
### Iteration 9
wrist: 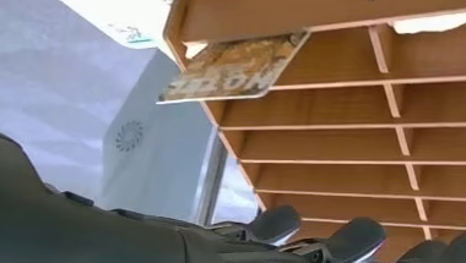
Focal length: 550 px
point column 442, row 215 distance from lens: 282mm
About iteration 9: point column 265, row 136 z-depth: 311mm

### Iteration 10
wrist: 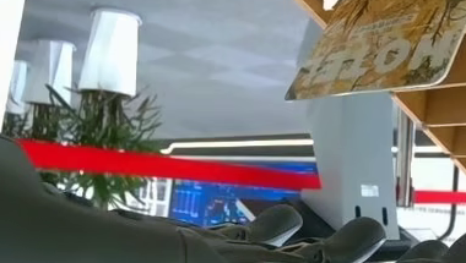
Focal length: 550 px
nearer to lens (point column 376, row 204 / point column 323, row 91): Point column 323, row 91
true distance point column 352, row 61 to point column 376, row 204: 1349mm

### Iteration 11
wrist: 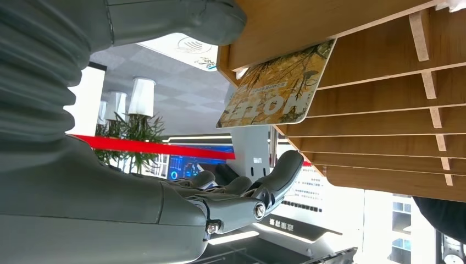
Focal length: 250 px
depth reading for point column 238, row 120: 116mm
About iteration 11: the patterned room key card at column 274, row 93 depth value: 110mm
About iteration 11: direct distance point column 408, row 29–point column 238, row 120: 85mm
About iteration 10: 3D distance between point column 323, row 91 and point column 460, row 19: 39mm
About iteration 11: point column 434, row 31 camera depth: 99mm
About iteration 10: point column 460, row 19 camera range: 111mm
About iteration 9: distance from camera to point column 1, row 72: 2710mm
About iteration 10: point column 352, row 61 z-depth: 135mm
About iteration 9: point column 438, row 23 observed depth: 205mm
